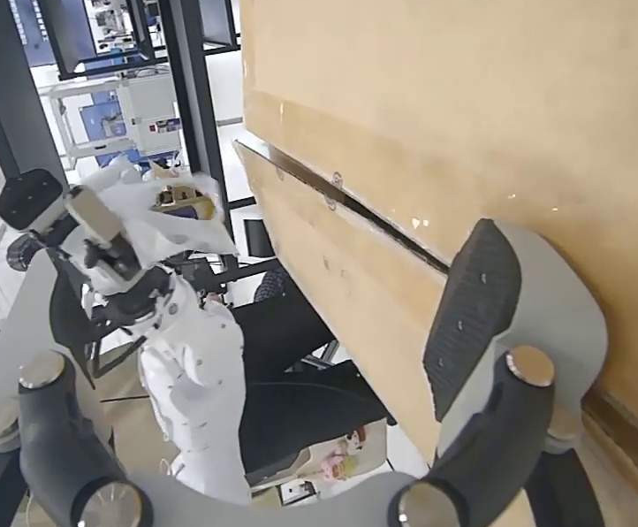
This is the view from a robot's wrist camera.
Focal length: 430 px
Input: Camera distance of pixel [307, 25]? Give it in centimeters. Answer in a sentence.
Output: The z-distance from the camera to pixel [307, 25] is 18.1 centimeters.
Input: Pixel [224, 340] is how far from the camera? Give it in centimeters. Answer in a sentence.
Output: The distance from the camera to pixel [224, 340] comes out to 49.5 centimeters.
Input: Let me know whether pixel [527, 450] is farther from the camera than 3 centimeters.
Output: Yes
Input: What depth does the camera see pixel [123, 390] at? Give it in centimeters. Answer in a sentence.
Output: The distance between the lens and pixel [123, 390] is 90.2 centimeters.
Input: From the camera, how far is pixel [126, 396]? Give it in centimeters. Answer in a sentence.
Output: Pixel [126, 396] is at a depth of 89.2 centimeters.
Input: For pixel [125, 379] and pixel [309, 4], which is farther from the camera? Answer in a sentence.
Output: When pixel [125, 379] and pixel [309, 4] are compared by camera distance, the farther is pixel [125, 379].
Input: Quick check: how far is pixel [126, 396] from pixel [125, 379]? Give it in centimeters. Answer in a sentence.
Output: Measured in 3D, the distance from pixel [126, 396] to pixel [125, 379] is 3.6 centimeters.
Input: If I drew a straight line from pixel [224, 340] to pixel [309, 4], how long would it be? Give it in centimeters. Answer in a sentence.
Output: Pixel [224, 340] and pixel [309, 4] sit about 39.4 centimeters from each other.
